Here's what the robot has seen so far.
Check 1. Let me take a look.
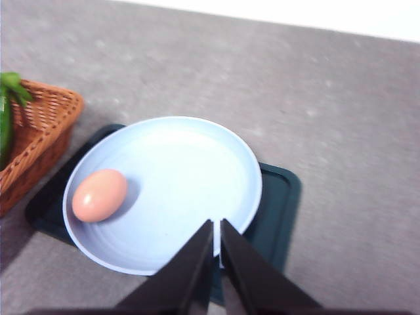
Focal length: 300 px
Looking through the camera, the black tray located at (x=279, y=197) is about 32.4 centimetres away.
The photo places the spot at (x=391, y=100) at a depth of 44.5 centimetres.
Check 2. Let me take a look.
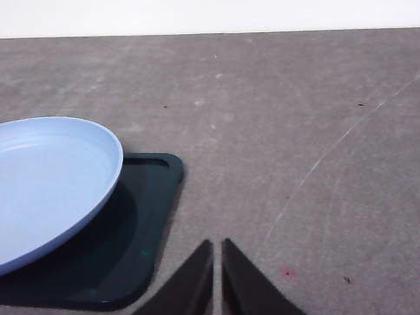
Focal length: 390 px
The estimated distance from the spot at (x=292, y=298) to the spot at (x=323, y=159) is 15.6 centimetres.
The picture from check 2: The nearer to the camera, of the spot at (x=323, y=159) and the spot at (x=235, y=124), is the spot at (x=323, y=159).
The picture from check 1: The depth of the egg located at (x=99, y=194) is 28.0 centimetres.
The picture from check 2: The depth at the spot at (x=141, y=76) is 55.2 centimetres.
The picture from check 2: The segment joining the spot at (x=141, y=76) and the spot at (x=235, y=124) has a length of 19.5 centimetres.
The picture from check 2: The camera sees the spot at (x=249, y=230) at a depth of 28.9 centimetres.
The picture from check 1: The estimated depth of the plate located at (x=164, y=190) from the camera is 32.5 centimetres.
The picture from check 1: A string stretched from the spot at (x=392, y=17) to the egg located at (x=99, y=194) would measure 58.6 centimetres.
